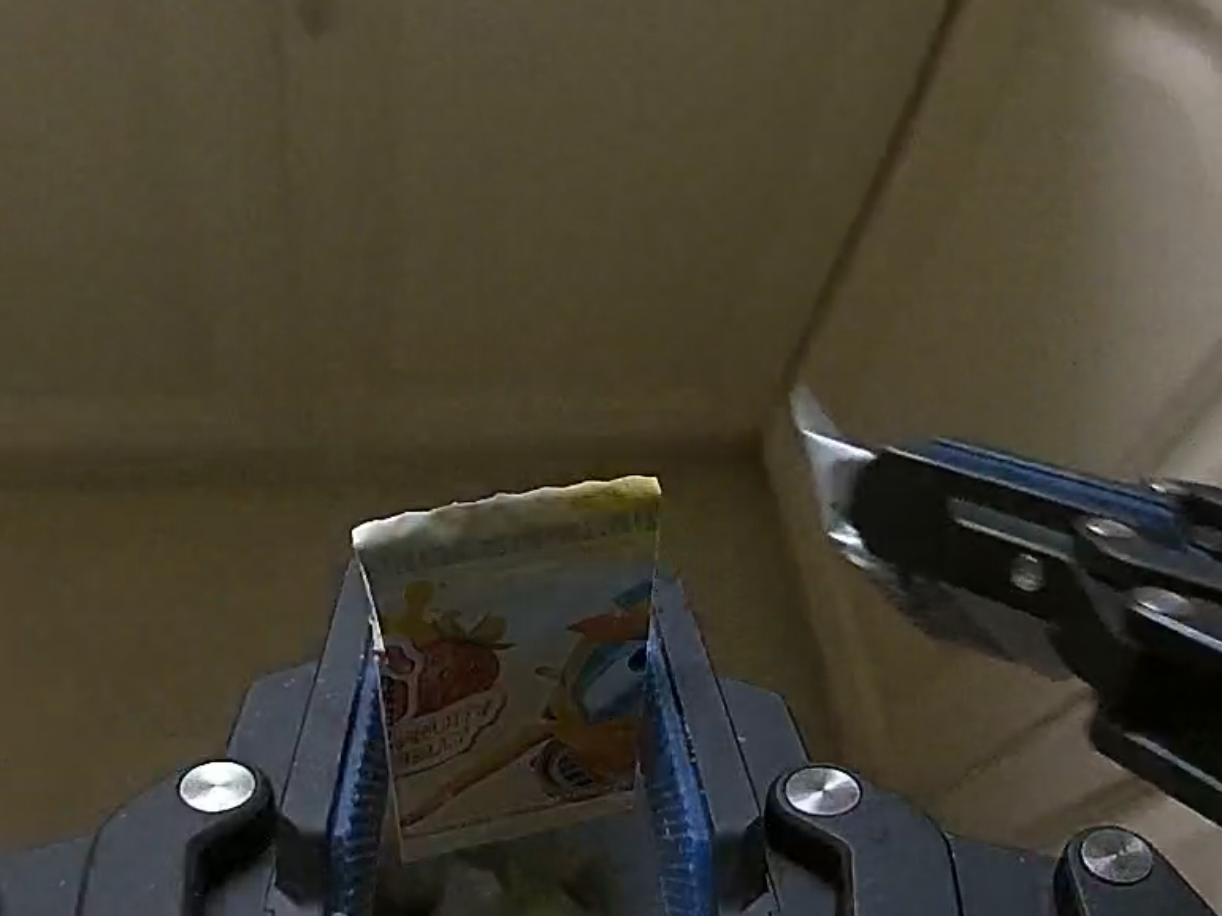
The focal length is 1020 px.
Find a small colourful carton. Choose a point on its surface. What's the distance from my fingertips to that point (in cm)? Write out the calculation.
Where the fingertips would meet: at (501, 601), depth ≈ 13.1 cm
Small colourful carton: at (509, 606), depth ≈ 9.9 cm
Ahead = object depth - fingertip depth = 9.9 - 13.1 = -3.2 cm
Right of the fingertips ≈ 0.1 cm
Down from the fingertips ≈ -0.8 cm
Straight-line distance = √(ahead² + right² + down²) = √((-3.2)² + 0.1² + (-0.8)²) = 3.3 cm
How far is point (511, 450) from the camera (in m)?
0.94
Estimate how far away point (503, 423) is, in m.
0.91
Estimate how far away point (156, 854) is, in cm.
7.0
